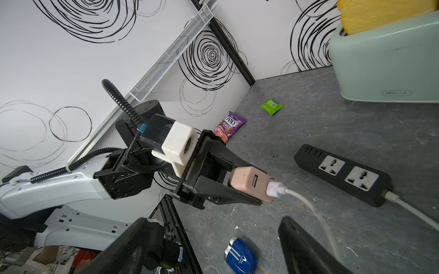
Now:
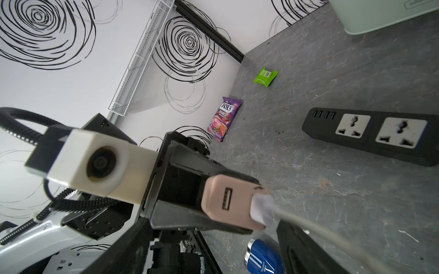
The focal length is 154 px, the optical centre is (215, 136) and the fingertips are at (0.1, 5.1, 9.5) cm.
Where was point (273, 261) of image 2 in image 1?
[249, 256]
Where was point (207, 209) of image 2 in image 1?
[243, 184]
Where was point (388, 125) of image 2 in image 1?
[355, 171]
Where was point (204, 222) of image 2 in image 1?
[233, 194]
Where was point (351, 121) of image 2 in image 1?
[331, 162]
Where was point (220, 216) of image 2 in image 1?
[250, 189]
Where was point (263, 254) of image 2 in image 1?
[242, 249]
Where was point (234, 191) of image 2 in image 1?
[258, 177]
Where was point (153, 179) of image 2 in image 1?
[192, 161]
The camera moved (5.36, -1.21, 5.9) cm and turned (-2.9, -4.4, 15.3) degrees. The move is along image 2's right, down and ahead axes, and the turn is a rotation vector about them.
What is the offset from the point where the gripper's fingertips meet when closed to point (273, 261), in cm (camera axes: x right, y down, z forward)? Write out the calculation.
In image 1: (249, 256)
Lens distortion: small, but non-square pixels can throw off triangulation
Depth: about 26.0 cm
Right of the camera: about 9.9 cm
Down from the camera: about 19.9 cm
Offset = (right, down, depth) - fingertips = (9.9, 19.9, 26.0) - (0.1, 5.1, 9.5) = (9.8, 14.8, 16.5) cm
Between the fingers? no
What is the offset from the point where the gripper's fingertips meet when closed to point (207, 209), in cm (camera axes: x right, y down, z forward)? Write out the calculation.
In image 1: (243, 184)
Lens distortion: small
Without the rotation = (243, 184) rotated by (2.9, 4.4, -15.3) degrees = (266, 166)
Disparity in x = 266 - 207 = 59 px
Pixels from centre = 266 - 215 = 51 px
Depth = (focal length * move right - pixels from centre * move ahead) / disparity = (154 * 5.36 - 51 * 5.9) / 59 = (825.44 - 300.9) / 59 = 524.54 / 59 = 8.9 cm
Right of the camera: about -0.5 cm
Down from the camera: about 4.0 cm
Offset = (right, down, depth) - fingertips = (-0.5, 4.0, 8.9) - (0.1, 5.1, 9.5) = (-0.6, -1.1, -0.6) cm
Between the fingers? maybe
